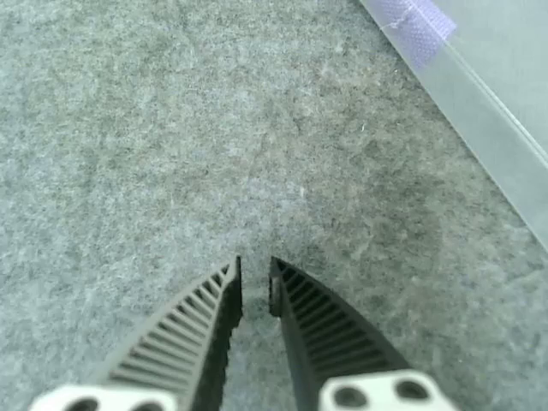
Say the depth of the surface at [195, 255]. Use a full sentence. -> In this image, the depth of the surface at [195, 255] is roughly 155mm.
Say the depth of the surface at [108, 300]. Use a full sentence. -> In this image, the depth of the surface at [108, 300] is roughly 150mm.
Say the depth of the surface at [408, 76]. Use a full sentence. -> In this image, the depth of the surface at [408, 76] is roughly 178mm.
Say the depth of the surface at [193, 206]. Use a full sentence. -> In this image, the depth of the surface at [193, 206] is roughly 160mm.
